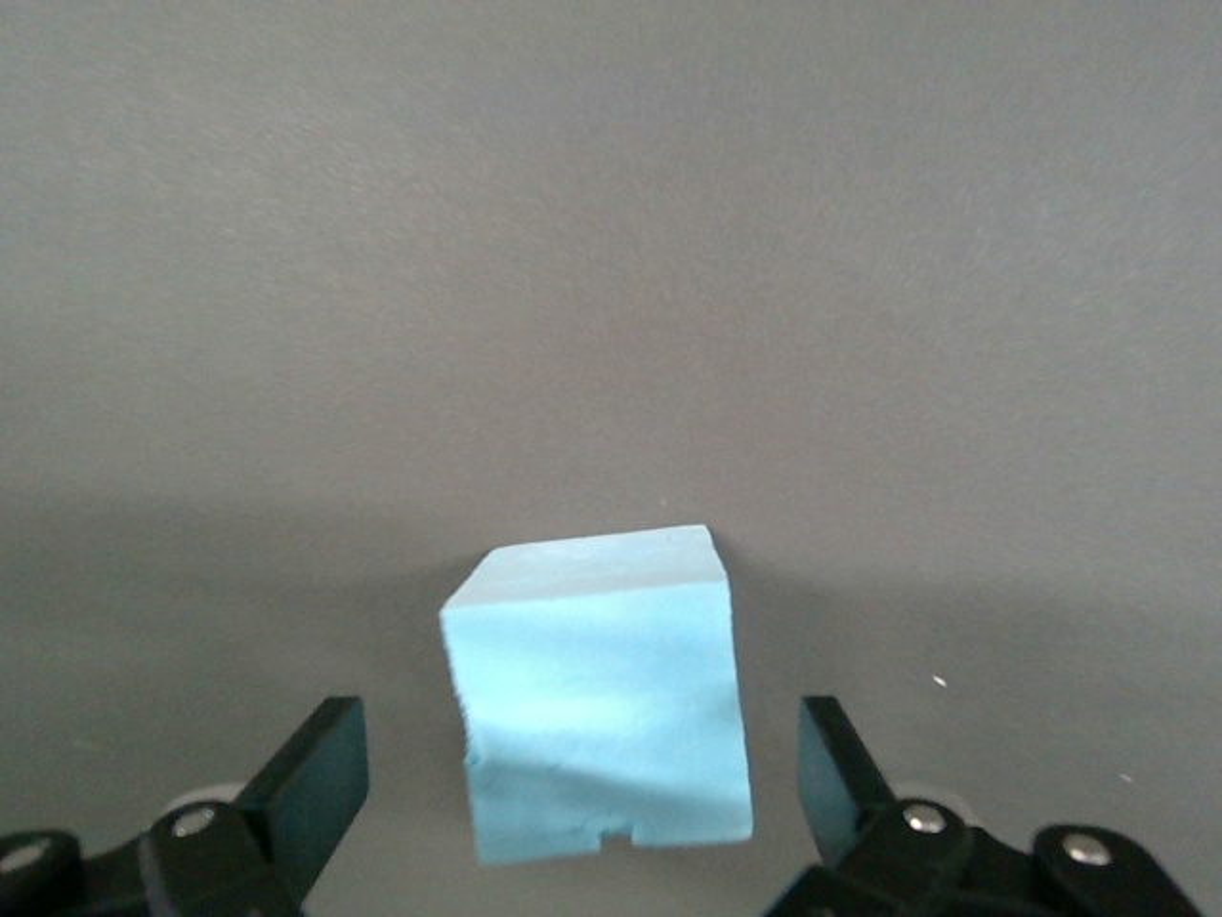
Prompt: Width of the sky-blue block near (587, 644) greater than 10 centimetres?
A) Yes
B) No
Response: B

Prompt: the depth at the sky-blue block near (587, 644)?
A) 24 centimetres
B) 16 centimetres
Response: B

